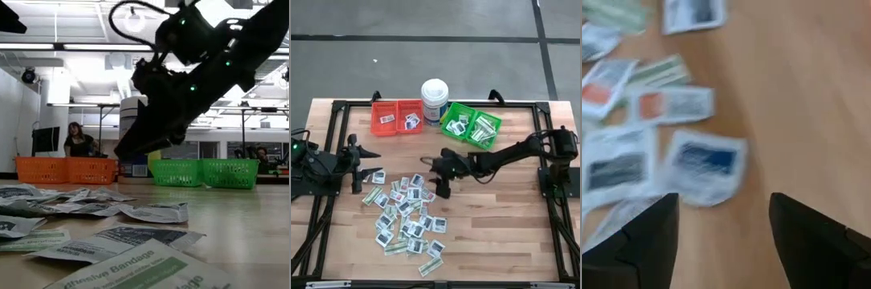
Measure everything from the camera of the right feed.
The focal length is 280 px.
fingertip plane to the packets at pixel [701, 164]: 68 millimeters
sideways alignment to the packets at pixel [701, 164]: 10 millimeters to the left
